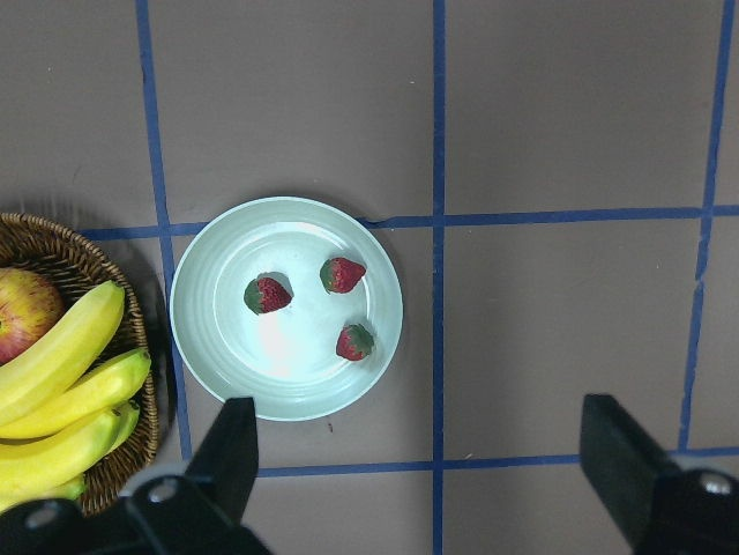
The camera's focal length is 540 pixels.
Input: Does a 0.6 inches opening suffice to grasp the strawberry @ (342, 274) across its width? True or false?
Output: False.
